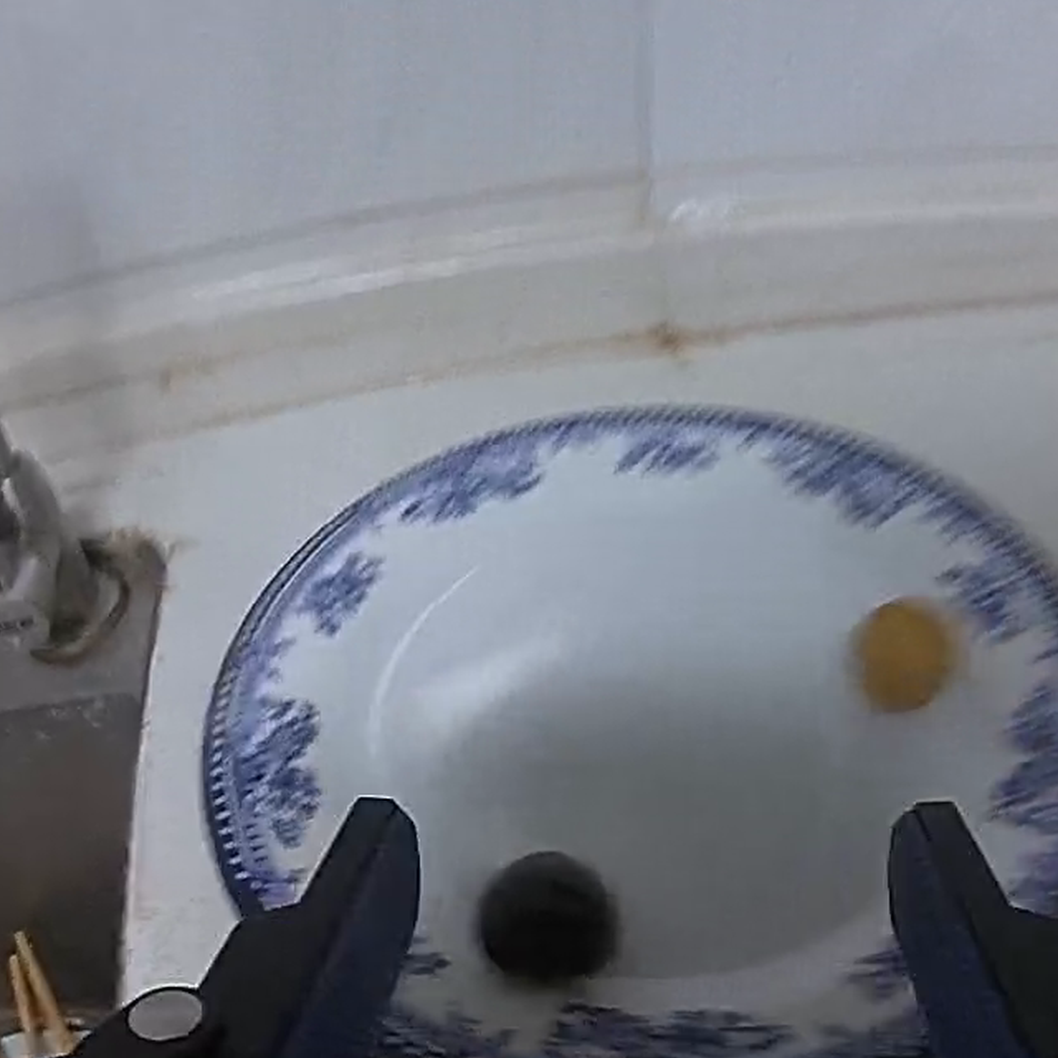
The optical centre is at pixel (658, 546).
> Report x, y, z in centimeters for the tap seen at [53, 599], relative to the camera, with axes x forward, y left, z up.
25.7, 17.3, -1.2
